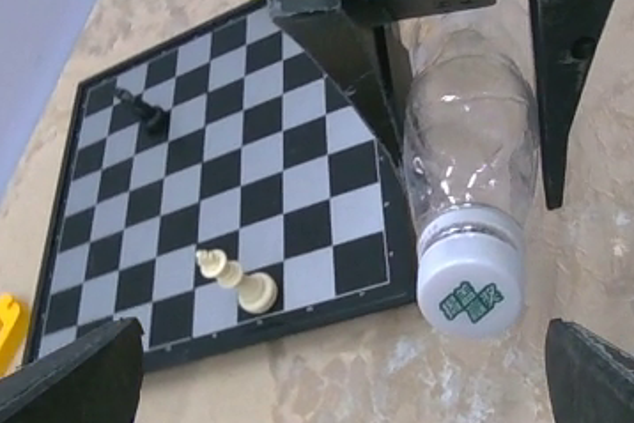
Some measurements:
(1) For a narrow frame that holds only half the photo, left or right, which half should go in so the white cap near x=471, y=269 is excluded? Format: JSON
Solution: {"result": "left"}
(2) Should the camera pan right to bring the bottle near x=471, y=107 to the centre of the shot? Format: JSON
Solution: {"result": "yes"}
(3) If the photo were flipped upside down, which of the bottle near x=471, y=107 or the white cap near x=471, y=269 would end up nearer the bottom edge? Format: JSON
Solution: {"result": "the bottle"}
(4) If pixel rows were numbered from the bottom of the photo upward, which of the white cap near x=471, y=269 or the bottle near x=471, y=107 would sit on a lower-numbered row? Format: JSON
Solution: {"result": "the white cap"}
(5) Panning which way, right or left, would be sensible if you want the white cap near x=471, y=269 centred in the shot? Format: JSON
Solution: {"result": "right"}
